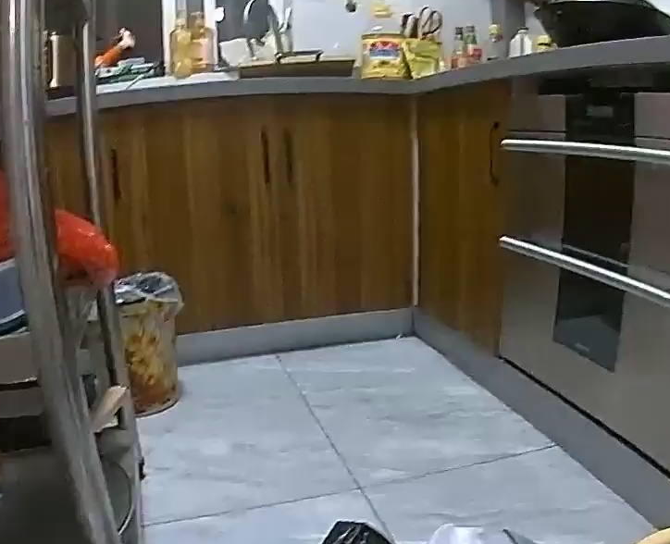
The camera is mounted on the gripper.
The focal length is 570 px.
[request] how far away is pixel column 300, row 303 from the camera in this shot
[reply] 165 centimeters or so.
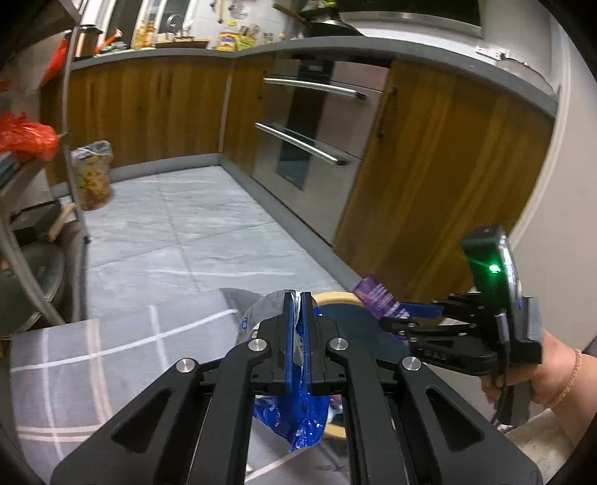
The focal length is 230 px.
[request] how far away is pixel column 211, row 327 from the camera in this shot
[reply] 33 centimeters or so.
